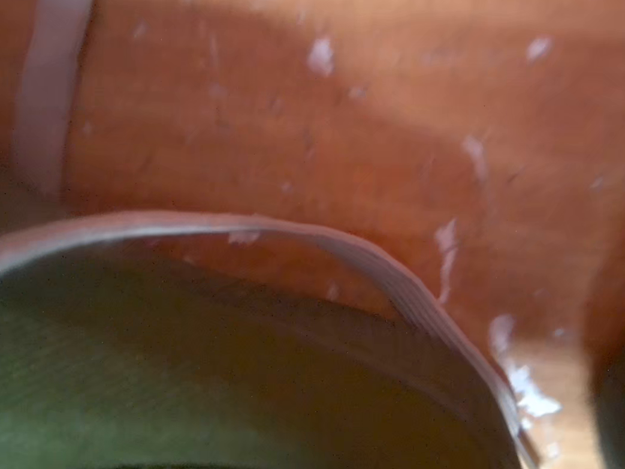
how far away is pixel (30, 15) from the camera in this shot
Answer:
11.2 centimeters.
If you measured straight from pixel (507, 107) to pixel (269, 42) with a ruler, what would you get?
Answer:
5.9 centimeters.
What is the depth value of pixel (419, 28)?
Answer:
9.2 centimeters.
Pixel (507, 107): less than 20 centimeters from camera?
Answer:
Yes.
